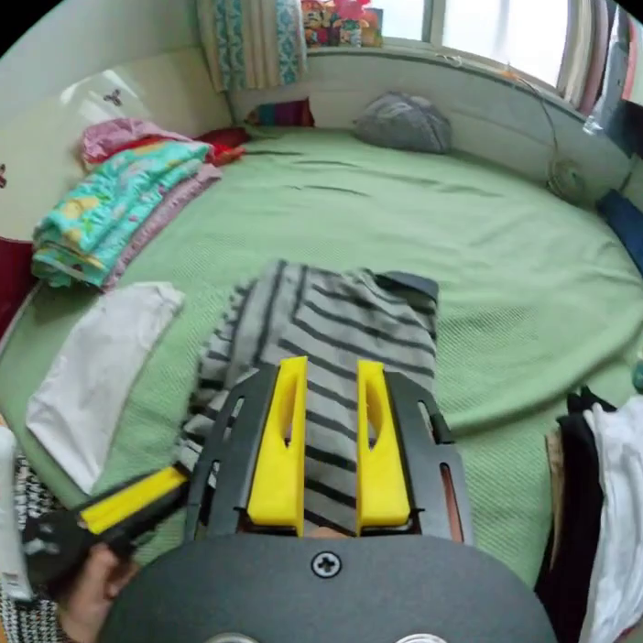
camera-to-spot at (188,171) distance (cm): 66
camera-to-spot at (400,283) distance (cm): 37
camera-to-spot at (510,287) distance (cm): 41
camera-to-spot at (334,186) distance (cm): 67
